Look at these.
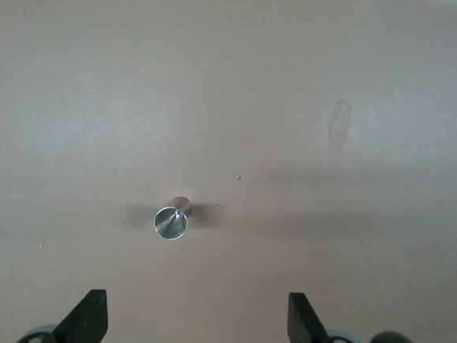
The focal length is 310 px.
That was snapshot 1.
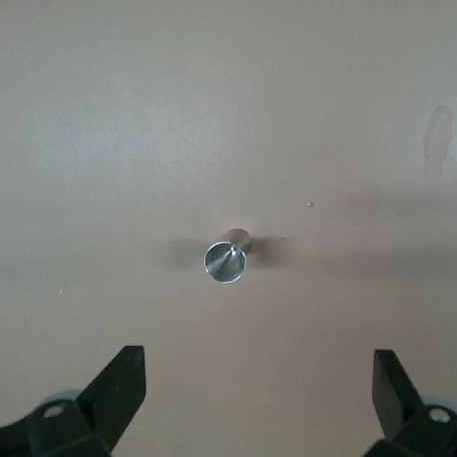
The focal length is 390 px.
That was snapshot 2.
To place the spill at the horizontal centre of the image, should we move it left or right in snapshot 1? left
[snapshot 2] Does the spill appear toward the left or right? right
